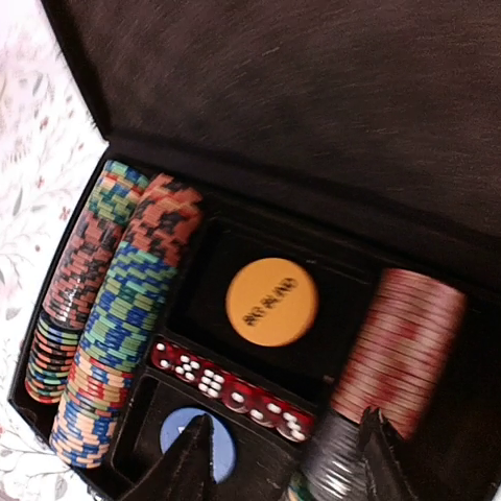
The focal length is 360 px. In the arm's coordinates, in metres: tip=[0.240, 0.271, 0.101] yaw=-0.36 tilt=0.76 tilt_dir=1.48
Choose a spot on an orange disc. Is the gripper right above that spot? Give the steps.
Orange disc: at (272, 292)
Going straight down, the gripper lands at: (321, 399)
Gap right in the picture: about -0.026 m
Gap up in the picture: about 0.055 m
Picture right, in the arm's axes = (cos(yaw), sin(yaw)) = (cos(-0.36), sin(-0.36)) = (0.936, -0.352)
Picture up, in the arm's axes = (-sin(yaw), cos(yaw)) = (0.352, 0.936)
Move = gap right * picture right + gap up * picture up = -0.026 * (0.936, -0.352) + 0.055 * (0.352, 0.936) = (-0.005, 0.061) m
New position = tip + move = (0.240, 0.271) + (-0.005, 0.061) = (0.235, 0.332) m
Length of the move = sqrt((-0.005)^2 + 0.061^2) = 0.061 m
Lined up (within 0.02 m)? 0.061 >= 0.02, so no
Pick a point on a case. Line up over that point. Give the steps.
Case: at (356, 140)
Going straight down, the gripper lands at: (321, 399)
Gap right in the picture: about 0.027 m
Gap up in the picture: about 0.107 m
Picture right, in the arm's axes = (cos(yaw), sin(yaw)) = (cos(-0.36), sin(-0.36)) = (0.936, -0.352)
Picture up, in the arm's axes = (-sin(yaw), cos(yaw)) = (0.352, 0.936)
Move = gap right * picture right + gap up * picture up = 0.027 * (0.936, -0.352) + 0.107 * (0.352, 0.936) = (0.063, 0.091) m
New position = tip + move = (0.240, 0.271) + (0.063, 0.091) = (0.303, 0.362) m
Length of the move = sqrt(0.063^2 + 0.091^2) = 0.111 m
Already lined up (within 0.02 m)? 0.111 >= 0.02, so no
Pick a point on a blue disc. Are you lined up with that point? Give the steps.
Blue disc: at (223, 451)
Going straight down, the gripper lands at: (321, 399)
Gap right in the picture: about -0.057 m
Gap up in the picture: about -0.033 m
Picture right, in the arm's axes = (cos(yaw), sin(yaw)) = (cos(-0.36), sin(-0.36)) = (0.936, -0.352)
Picture up, in the arm's axes = (-sin(yaw), cos(yaw)) = (0.352, 0.936)
Move = gap right * picture right + gap up * picture up = -0.057 * (0.936, -0.352) + (-0.033) * (0.352, 0.936) = (-0.065, -0.011) m
New position = tip + move = (0.240, 0.271) + (-0.065, -0.011) = (0.175, 0.260) m
Length of the move = sqrt((-0.065)^2 + (-0.011)^2) = 0.066 m
Lined up (within 0.02 m)? 0.066 >= 0.02, so no
